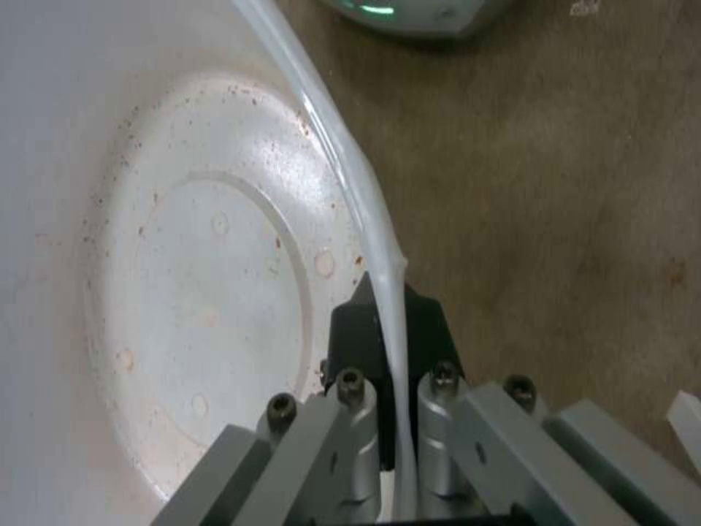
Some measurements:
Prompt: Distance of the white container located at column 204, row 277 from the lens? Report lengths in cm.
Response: 19.3

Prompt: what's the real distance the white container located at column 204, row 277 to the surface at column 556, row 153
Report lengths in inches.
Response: 25.9

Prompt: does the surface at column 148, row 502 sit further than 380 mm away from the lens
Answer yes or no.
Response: no

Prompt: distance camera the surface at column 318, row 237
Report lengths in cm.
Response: 17.3

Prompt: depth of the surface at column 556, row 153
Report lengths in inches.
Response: 25.3

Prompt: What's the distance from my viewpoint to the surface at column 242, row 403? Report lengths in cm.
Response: 19.2

